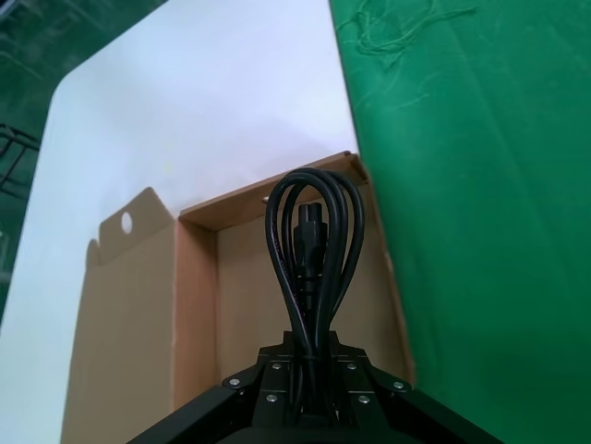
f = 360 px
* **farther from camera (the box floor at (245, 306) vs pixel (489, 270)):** box floor at (245, 306)
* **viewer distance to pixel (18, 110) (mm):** 2557
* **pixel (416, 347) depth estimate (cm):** 24.5
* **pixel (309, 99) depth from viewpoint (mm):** 339
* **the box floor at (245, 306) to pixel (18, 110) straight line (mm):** 3080
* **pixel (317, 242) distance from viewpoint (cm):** 15.0
